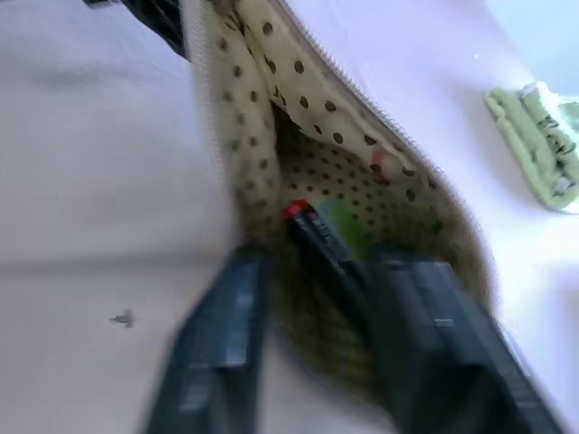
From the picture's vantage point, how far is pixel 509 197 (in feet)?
1.083

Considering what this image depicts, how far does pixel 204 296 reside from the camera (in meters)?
0.070

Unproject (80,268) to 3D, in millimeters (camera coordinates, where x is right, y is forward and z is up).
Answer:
(-86, 148, -21)

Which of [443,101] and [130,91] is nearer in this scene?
[130,91]

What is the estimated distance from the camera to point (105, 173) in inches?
6.79

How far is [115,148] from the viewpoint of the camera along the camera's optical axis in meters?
0.181

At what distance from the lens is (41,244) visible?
0.477 feet

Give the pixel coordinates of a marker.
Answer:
(311, 231)

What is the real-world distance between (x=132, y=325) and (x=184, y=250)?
41mm

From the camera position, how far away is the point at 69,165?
0.546ft

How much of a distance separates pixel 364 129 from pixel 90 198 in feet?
0.419

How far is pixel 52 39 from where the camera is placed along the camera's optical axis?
19.4 centimetres

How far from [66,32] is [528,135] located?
39.8cm

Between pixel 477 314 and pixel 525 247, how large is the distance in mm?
295

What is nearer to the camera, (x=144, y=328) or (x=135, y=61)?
(x=144, y=328)

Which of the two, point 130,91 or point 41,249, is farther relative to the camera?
point 130,91

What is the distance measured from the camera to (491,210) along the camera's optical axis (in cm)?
30.7

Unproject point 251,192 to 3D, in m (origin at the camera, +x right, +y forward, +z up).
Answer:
(-0.011, 0.122, 0.009)
